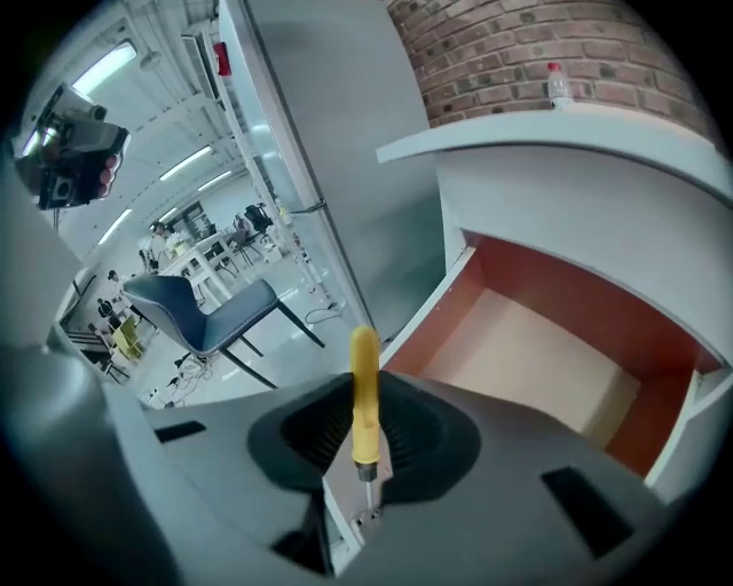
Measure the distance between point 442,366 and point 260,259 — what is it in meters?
3.466

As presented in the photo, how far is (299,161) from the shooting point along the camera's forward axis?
0.369m

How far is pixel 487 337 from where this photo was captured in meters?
0.219

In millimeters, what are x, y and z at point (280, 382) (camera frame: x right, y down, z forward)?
(-465, 521, 852)

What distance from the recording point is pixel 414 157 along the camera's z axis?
0.529m

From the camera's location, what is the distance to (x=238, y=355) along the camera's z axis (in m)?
1.103

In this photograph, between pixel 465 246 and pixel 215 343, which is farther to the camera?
pixel 215 343

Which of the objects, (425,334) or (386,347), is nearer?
(425,334)

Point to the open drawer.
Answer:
[529,357]

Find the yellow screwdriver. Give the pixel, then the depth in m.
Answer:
(364,382), 0.112 m

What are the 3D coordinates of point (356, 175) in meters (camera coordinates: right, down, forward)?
(-0.018, -0.341, 0.461)

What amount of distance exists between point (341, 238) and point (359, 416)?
0.484m

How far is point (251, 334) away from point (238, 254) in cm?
316.1

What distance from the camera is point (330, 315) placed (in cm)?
118.6

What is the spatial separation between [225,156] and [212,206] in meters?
1.658

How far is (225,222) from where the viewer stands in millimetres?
4699

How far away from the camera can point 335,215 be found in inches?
18.89

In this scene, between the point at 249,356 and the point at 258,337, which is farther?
the point at 258,337

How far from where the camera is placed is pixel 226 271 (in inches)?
128.69
